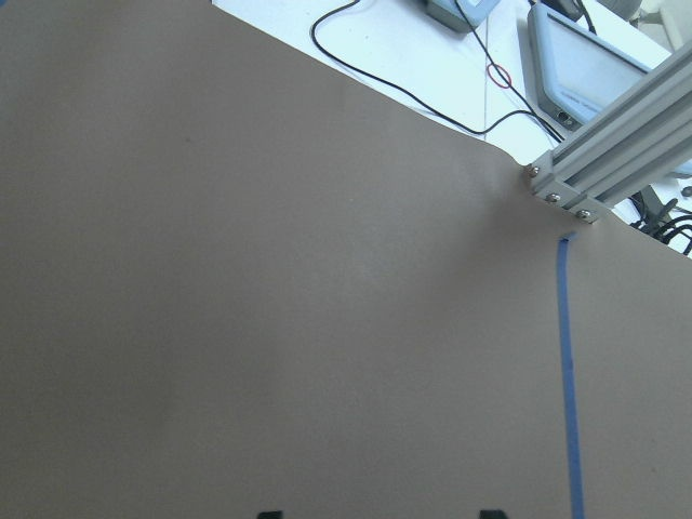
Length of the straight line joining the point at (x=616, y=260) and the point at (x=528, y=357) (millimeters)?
156 millimeters
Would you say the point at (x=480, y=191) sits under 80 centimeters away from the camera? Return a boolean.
true
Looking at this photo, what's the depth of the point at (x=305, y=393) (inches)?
9.8 inches
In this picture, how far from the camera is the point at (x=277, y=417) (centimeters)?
23.8 centimeters
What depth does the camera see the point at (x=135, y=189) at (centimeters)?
25.7 centimeters
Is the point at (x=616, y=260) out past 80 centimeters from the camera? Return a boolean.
false
